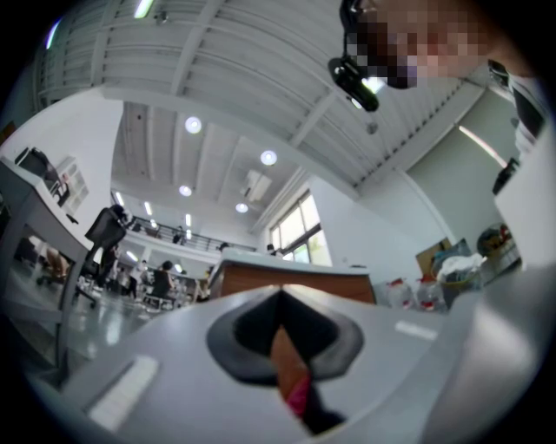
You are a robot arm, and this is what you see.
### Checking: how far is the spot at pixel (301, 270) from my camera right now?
Approximately 0.31 meters

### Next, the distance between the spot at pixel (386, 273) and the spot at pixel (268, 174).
Approximately 5.12 meters

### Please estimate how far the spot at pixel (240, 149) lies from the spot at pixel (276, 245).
Approximately 4.38 meters

